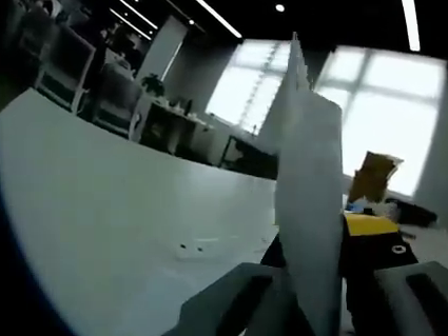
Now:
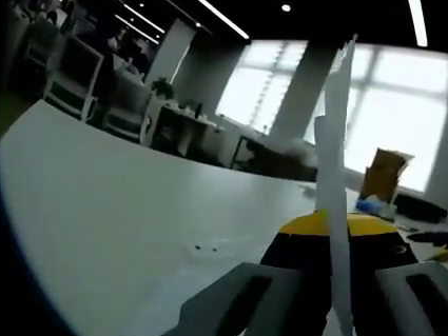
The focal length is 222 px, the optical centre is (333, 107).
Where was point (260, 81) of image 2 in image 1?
[251, 81]
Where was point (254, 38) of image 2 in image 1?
[247, 37]
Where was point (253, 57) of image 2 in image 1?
[245, 56]
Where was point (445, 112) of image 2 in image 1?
[436, 117]
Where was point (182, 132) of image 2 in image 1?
[172, 129]
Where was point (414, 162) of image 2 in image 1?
[403, 166]
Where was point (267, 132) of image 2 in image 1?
[256, 132]
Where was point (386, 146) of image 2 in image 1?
[376, 150]
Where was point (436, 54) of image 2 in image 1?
[429, 59]
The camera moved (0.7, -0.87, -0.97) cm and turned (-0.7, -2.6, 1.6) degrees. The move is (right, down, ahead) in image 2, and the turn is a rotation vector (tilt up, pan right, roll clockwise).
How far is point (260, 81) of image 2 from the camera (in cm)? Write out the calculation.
Same point in image 1: (251, 81)
Lens distortion: small
Without the rotation = (251, 81) rotated by (0.7, 2.6, -1.6) degrees = (261, 81)
Parallax in x = 261 - 260 = 1 px, too small to triangulate
Estimated depth ~ 392.4 cm
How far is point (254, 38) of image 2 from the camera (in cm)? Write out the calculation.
Same point in image 1: (247, 37)
Lens distortion: too large to triangulate
Estimated depth ~ 455.9 cm
